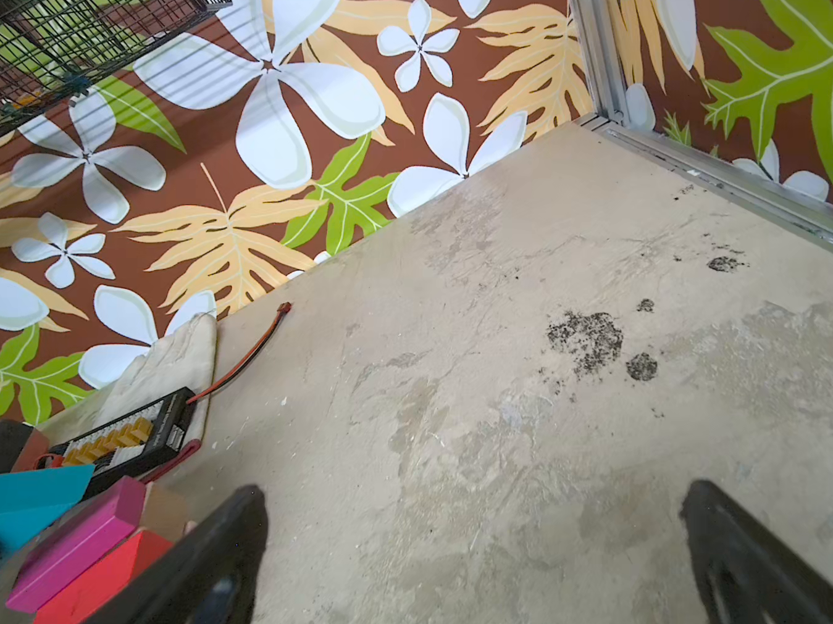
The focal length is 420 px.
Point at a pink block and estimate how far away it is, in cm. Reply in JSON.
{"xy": [104, 526], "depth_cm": 22.0}
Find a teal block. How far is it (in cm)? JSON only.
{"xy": [25, 500], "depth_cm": 20.9}
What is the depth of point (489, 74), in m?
0.548
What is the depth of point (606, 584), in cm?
18.9
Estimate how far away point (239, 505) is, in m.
0.088
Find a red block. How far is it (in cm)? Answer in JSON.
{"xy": [108, 577], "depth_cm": 21.2}
